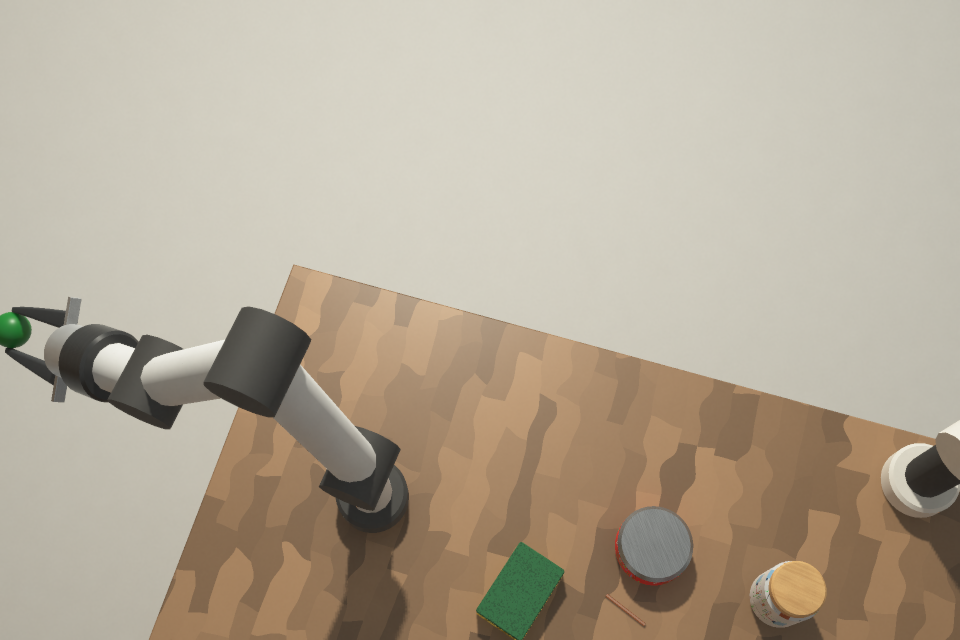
the ball @ (14, 330) camera depth: 1.18 m
the can @ (653, 545)/pixel (655, 313) farther from lens: pixel (655, 313)
the jar @ (788, 594) depth (from camera): 1.14 m
estimated 3D distance, the ball @ (14, 330) to the sponge @ (520, 592): 0.62 m
the sponge @ (520, 592) vs pixel (182, 343) closest: the sponge @ (520, 592)
3D dist the jar @ (788, 594) to the can @ (653, 545): 0.16 m
pixel (457, 473) z-depth: 1.29 m
depth reading for pixel (675, 513): 1.24 m
